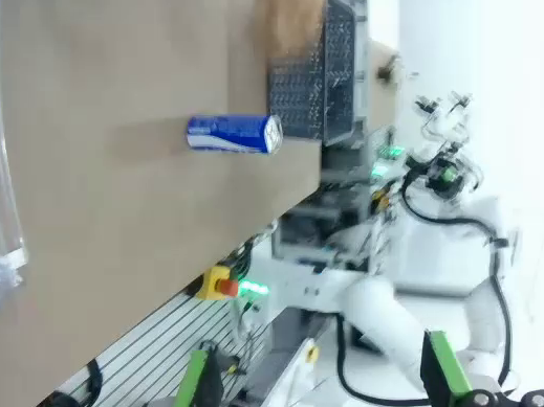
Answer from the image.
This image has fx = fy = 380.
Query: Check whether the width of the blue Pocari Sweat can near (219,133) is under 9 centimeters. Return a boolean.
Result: True
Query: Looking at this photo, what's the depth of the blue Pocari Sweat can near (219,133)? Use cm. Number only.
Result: 49.6
